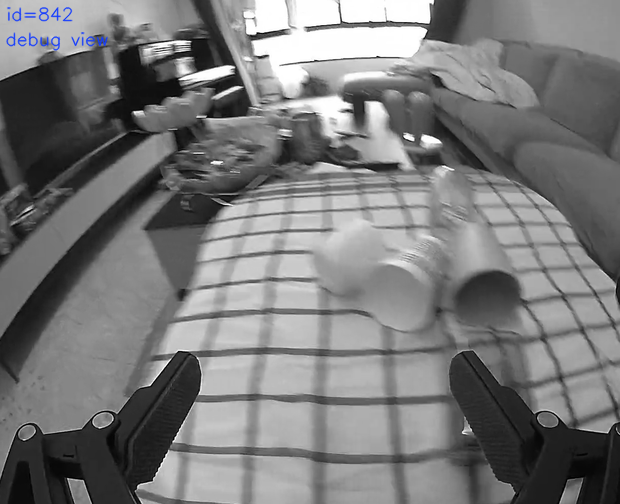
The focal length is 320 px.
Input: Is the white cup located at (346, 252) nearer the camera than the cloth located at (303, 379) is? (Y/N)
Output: N
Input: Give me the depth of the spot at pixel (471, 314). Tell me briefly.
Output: Roughly 28.1 cm.
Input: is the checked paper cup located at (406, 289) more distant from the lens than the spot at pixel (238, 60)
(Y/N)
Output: N
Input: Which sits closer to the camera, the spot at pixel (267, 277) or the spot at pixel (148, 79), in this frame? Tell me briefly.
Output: The spot at pixel (267, 277), it seems.
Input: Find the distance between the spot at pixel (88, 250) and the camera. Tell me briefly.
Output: About 151.2 cm.
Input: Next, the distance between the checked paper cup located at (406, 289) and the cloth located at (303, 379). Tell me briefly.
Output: The distance is about 12.2 cm.
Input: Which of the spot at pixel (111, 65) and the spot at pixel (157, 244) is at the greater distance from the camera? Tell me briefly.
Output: The spot at pixel (111, 65), it's more distant.
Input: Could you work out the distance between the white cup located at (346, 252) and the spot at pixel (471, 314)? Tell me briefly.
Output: Somewhere around 14.2 cm.
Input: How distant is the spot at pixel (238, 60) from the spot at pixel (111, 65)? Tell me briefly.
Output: They're about 151.2 cm apart.
